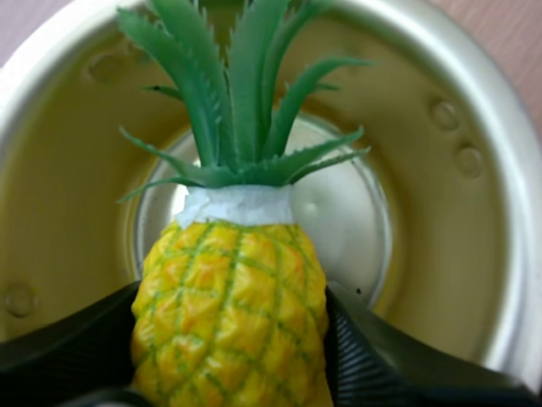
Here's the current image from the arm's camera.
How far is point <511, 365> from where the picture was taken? ~7.6 centimeters
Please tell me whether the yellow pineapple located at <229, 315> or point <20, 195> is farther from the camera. point <20, 195>
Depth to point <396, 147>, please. ~12.4 centimeters
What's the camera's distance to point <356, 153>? ~14.0 centimeters
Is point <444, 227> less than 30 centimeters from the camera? yes
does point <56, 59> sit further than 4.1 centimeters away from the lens yes
